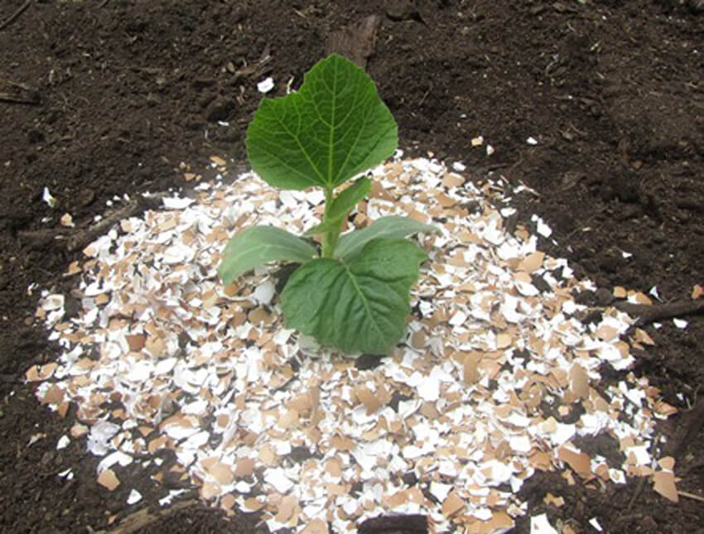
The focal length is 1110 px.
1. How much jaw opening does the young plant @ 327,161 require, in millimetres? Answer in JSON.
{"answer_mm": 98}
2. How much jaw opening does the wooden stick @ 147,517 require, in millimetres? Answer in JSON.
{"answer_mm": 8}
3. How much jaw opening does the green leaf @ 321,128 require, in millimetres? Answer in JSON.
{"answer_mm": 70}
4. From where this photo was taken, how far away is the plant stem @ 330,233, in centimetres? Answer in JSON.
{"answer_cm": 55.7}
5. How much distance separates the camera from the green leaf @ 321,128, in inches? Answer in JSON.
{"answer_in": 21.0}
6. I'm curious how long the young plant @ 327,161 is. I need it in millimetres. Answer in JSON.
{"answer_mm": 138}
